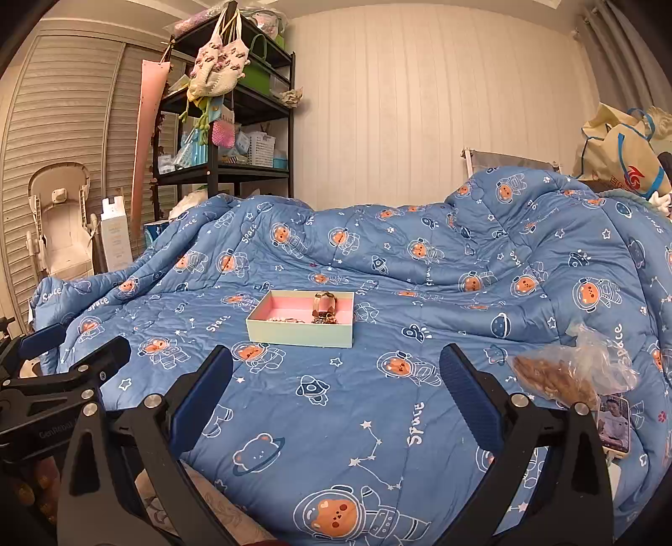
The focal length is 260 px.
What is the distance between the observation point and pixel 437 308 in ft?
1.706

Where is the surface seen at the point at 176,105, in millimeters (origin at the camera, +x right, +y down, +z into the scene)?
(-881, -919, 1006)

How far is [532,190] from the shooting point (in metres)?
0.590

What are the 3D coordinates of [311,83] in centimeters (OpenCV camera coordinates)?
(-16.7, -131.1, 145.7)

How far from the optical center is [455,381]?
93 mm

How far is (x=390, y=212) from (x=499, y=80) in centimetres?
134.9

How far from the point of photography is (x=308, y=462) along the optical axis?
0.221 metres

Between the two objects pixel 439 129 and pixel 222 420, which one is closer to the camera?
pixel 222 420

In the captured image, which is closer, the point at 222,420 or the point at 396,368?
the point at 222,420

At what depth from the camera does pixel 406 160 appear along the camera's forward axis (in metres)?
1.441

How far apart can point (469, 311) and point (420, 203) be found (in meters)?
1.153

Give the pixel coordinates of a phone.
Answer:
(614,422)

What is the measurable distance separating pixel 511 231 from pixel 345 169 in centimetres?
116.0

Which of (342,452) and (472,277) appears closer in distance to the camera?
(342,452)

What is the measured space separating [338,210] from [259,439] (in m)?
0.815

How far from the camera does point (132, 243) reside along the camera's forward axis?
90.5 cm

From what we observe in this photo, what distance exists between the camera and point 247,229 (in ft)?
2.559

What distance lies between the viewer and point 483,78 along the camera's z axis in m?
1.101
